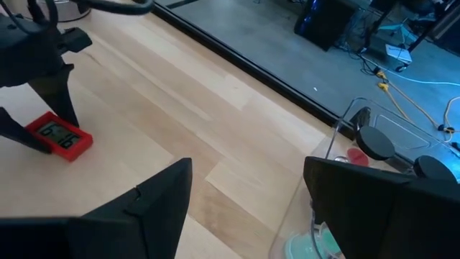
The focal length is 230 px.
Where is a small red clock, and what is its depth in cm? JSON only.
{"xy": [69, 141], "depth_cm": 26.7}
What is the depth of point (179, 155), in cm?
30.9
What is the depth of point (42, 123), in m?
0.271
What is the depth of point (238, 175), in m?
0.316
